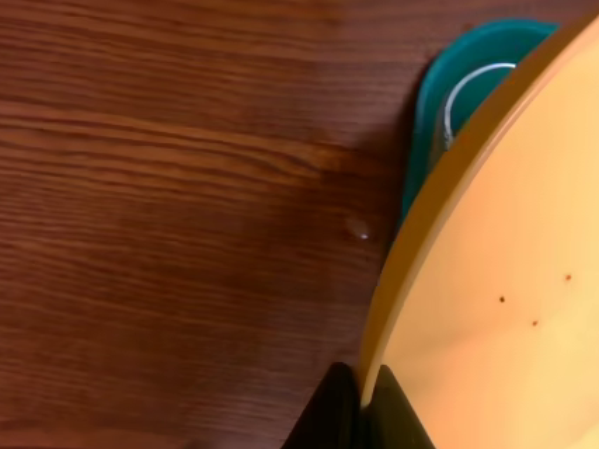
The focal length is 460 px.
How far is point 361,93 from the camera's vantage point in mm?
228

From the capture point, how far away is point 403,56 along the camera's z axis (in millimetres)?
225

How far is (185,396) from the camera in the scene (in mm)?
244

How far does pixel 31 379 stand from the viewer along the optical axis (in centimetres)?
25.2

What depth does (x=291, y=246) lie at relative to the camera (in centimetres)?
23.5

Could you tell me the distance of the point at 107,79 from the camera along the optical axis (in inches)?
9.45

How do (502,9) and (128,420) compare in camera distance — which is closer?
(502,9)

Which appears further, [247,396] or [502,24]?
[247,396]

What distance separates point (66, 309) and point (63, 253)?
2.9cm

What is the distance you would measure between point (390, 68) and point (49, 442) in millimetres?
261

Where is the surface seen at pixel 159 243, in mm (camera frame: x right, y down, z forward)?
(-70, 10, 242)

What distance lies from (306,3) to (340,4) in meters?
0.02

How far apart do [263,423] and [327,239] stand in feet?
0.34

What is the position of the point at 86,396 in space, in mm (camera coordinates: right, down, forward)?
(-109, 89, 249)

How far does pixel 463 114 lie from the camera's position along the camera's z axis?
21.7cm

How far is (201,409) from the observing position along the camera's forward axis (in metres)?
0.24

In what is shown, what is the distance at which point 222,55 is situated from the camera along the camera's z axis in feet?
0.77

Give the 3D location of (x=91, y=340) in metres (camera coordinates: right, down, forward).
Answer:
(-0.105, 0.059, 0.248)

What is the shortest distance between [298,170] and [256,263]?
5.2 cm

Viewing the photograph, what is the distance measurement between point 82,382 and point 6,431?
0.154ft
